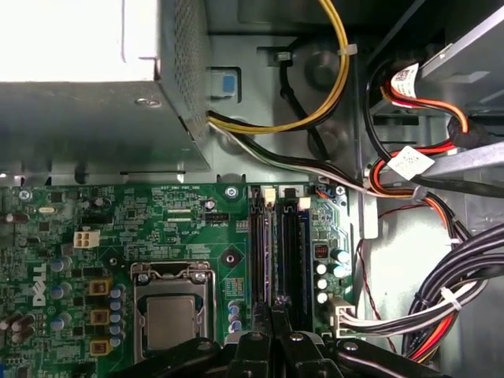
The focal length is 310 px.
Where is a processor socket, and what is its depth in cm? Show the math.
Location: (169, 323)
Edge pixels: (135, 312), (216, 309)
Span in the image = √((216 - 135)² + (312 - 309)²) = 81 px
Real span ≈ 5.0 cm
Distance = focal length · real span / span in the image = 310 · 5.0 / 81 = 19.1 cm
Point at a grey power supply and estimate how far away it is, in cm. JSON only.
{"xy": [79, 102], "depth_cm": 7.6}
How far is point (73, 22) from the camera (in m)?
0.065
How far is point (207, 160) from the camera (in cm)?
17.9
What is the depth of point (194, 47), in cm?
13.0
